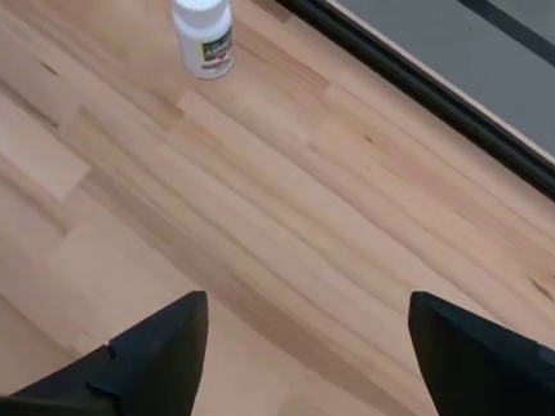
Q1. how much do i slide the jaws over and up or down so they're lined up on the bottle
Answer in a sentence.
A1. It needs 2.9 inches left and 3.4 inches up.

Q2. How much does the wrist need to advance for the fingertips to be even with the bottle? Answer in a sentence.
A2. The bottle is 11.7 inches ahead.

